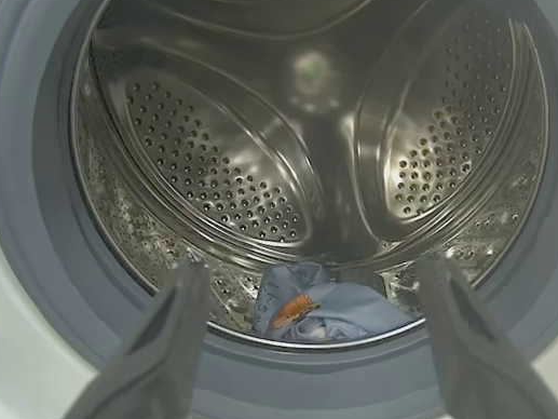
the point at <31, 103> distance from viewpoint: 9.9 inches
camera-nearest of the point at <418, 144> and the point at <356, 2>: The point at <356, 2>
camera depth of the point at <501, 183>: 23.3 inches
spatial distance the point at <209, 44> to the point at <418, 144>: 10.2 inches
the point at <44, 131> ↔ the point at <31, 103> distance: 0.9 inches
which farther the point at <209, 44> or the point at <44, 131>: The point at <209, 44>
